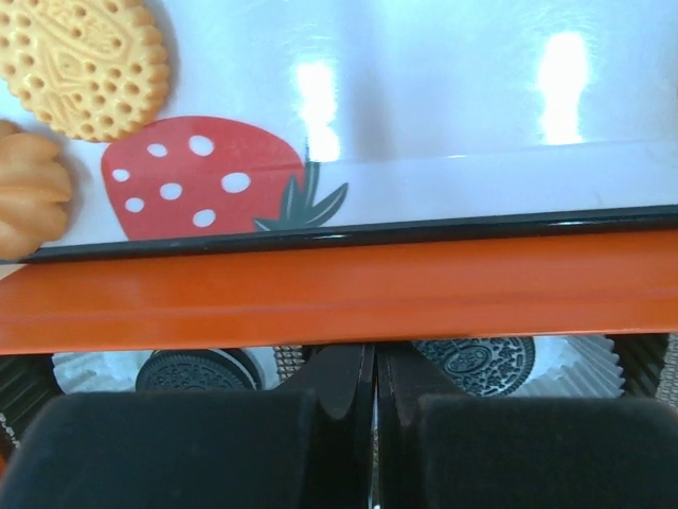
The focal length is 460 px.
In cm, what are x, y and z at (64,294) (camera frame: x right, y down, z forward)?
(-8.0, 1.2, 13.9)

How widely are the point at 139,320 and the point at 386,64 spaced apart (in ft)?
0.312

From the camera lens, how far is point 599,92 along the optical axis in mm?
122

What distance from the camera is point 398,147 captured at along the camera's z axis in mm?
136

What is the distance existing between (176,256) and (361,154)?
71 millimetres

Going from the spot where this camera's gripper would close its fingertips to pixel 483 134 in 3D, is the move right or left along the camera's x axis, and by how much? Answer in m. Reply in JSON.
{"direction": "right", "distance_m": 0.031}

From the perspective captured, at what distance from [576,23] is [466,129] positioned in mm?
39

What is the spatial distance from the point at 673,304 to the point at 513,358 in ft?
0.191

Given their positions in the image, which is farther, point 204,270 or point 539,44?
point 204,270

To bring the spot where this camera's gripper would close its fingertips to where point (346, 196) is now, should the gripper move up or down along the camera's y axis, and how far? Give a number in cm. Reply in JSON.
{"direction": "up", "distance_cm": 3.8}

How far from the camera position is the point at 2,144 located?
0.150m

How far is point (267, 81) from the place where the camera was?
0.442 feet

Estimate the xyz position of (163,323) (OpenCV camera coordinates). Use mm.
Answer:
(-43, 17, 117)

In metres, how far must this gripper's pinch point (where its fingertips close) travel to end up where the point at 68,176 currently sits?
0.110

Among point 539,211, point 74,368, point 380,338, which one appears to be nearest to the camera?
point 380,338

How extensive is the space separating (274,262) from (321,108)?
0.157 feet

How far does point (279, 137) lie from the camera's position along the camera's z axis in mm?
140

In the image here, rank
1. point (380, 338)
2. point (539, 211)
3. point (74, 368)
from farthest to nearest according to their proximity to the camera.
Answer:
point (74, 368) → point (539, 211) → point (380, 338)

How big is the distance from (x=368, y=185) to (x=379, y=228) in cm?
1.4

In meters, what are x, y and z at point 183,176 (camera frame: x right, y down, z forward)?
(-0.049, -0.025, 0.150)

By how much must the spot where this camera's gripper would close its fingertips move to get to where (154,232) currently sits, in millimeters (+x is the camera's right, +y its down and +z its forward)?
(-73, -27, 10)

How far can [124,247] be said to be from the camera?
0.528ft

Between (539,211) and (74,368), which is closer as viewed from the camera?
(539,211)

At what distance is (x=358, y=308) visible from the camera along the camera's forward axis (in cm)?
11.0

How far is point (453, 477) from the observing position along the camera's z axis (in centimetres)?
2.9

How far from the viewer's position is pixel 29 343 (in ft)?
0.388

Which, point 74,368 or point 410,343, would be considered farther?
point 74,368
